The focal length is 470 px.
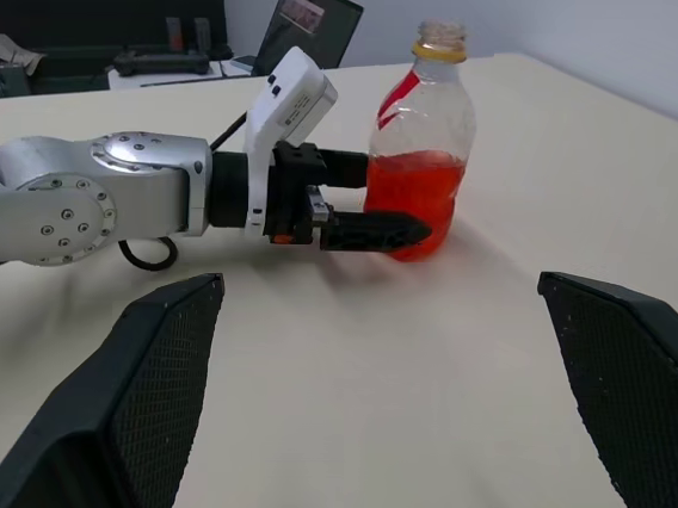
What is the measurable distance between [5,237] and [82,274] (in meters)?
0.099

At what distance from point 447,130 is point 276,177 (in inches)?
4.27

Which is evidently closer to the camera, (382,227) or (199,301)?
(199,301)

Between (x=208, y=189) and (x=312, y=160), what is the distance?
65 millimetres

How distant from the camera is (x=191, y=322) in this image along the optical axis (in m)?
0.083

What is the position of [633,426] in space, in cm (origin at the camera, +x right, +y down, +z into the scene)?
(4.5, 2.7, 7.3)

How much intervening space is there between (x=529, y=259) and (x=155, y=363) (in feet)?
1.146

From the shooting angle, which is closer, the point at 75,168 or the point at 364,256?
the point at 75,168

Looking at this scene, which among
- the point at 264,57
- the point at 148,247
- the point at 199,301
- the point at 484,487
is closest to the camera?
the point at 199,301

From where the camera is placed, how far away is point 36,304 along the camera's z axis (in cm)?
30.3

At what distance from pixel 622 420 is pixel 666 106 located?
2.365ft

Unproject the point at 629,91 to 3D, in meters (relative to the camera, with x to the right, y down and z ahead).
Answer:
(0.418, -0.235, 0.672)

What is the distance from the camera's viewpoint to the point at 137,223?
0.892 ft

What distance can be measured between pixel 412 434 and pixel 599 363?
7.32 inches

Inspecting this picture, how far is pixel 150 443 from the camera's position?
6.5 centimetres

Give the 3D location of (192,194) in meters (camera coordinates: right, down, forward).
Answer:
(-0.087, -0.035, 0.278)

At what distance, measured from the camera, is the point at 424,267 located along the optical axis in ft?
1.163

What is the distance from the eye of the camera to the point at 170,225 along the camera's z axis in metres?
0.286

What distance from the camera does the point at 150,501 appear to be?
66 mm

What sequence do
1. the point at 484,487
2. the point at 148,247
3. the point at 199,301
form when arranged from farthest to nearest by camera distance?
the point at 148,247 > the point at 484,487 > the point at 199,301

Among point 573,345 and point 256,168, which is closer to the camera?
point 573,345

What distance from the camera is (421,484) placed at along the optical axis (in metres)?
0.231

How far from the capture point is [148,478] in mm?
65
